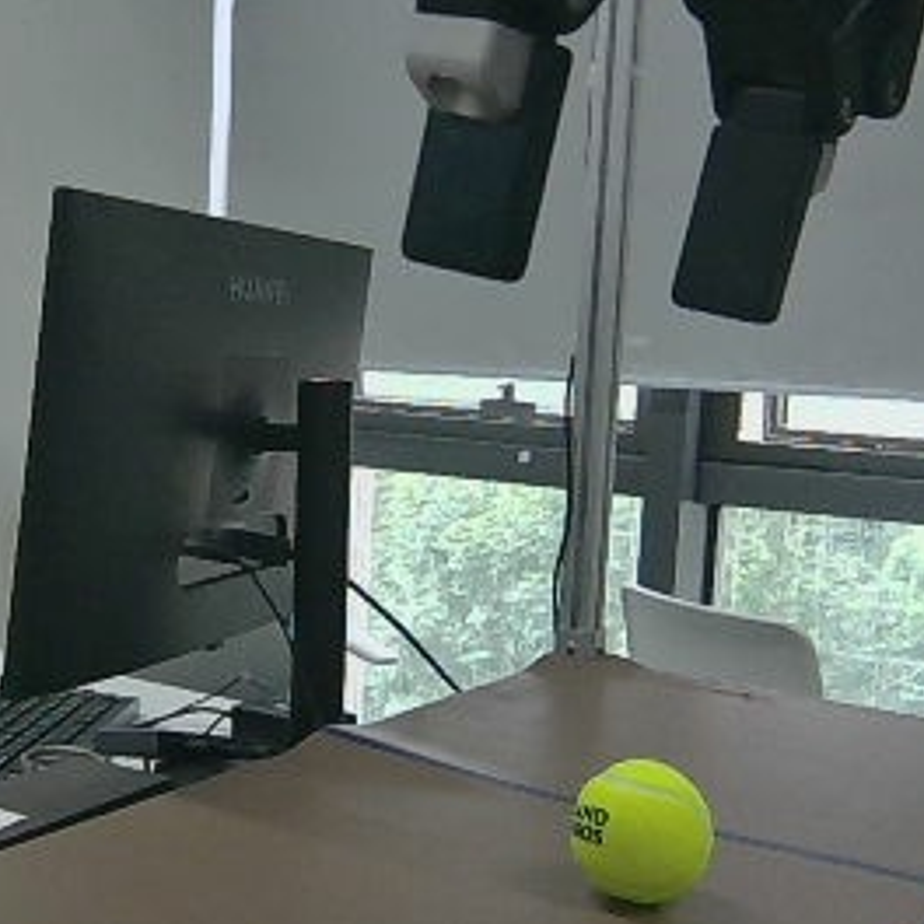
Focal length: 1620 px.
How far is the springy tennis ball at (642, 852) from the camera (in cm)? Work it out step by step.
True size ~ 6.8 cm
Edge pixels: (642, 761), (642, 904)
Apparent size = 904 - 761 = 143 px
Distance = focal length * true size / apparent size = 1620 * 6.8 / 143 = 77.0 cm
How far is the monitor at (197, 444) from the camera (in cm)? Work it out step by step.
True size ~ 31.2 cm
Edge pixels: (175, 655), (222, 220)
Apparent size = sqrt((222 - 175)**2 + (655 - 220)**2) = 438 px
Distance = focal length * true size / apparent size = 1620 * 31.2 / 438 = 115.4 cm
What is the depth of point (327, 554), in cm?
118.8
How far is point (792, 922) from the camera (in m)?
0.775
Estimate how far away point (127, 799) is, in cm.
104.4
